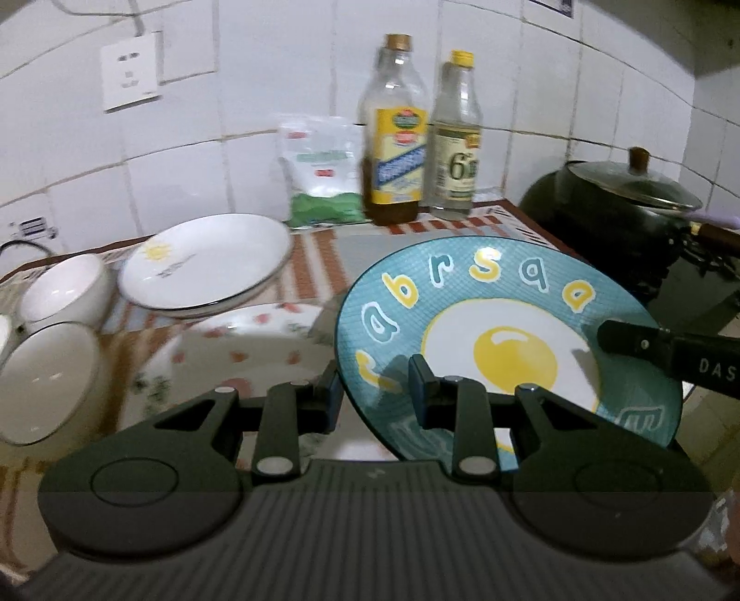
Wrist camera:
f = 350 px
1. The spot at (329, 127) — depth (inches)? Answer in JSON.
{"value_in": 16.7}
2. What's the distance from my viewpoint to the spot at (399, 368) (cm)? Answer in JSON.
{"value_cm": 17.1}
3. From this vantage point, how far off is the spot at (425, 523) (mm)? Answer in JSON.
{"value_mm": 46}
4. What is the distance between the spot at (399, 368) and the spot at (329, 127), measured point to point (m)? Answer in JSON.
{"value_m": 0.366}
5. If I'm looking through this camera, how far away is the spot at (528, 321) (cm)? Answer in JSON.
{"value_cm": 20.8}
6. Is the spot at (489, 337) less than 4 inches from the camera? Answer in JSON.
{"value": false}
